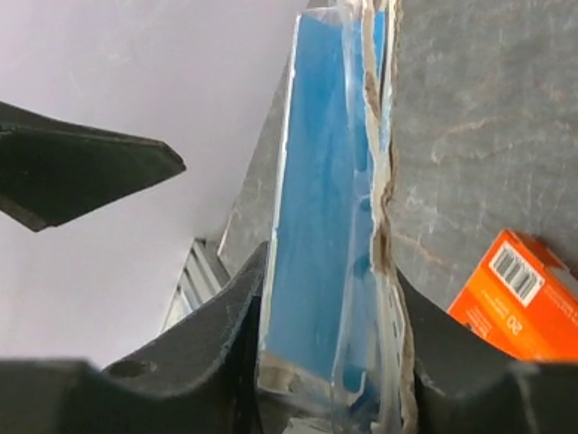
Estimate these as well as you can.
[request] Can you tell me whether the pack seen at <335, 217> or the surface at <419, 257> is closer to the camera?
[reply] Pretty sure it's the pack seen at <335, 217>.
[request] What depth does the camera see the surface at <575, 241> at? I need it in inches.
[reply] About 12.1in.
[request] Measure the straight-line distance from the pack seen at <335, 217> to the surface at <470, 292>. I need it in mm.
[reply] They're about 271mm apart.
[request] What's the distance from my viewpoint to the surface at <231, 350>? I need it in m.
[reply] The camera is 0.084m from the surface at <231, 350>.
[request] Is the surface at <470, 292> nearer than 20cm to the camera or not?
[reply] no
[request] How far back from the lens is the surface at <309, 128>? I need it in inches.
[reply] Maybe 3.8in.
